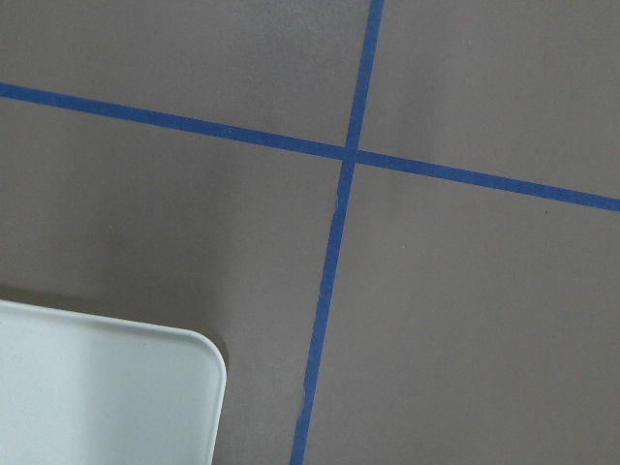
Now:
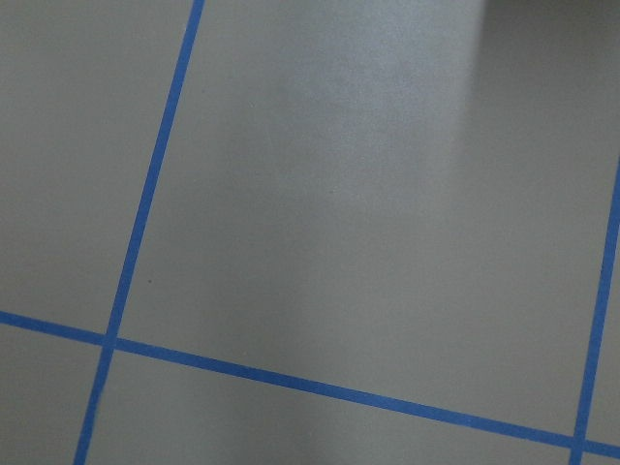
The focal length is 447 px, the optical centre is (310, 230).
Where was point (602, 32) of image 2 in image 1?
out of view
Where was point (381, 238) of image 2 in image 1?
out of view
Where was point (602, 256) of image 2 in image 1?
out of view
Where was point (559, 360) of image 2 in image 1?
[330, 66]
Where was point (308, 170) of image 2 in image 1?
out of view
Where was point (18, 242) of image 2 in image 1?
out of view
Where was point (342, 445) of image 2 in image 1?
[86, 163]
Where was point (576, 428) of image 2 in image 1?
[348, 139]
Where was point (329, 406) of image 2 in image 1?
[69, 121]
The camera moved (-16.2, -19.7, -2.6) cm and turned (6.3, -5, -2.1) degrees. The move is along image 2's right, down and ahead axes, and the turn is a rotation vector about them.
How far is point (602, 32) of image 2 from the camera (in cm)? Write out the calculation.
In image 1: out of view, so can't triangulate
Depth: about 40.4 cm
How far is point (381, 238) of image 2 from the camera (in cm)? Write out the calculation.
In image 1: out of view, so can't triangulate
Depth: about 38.8 cm
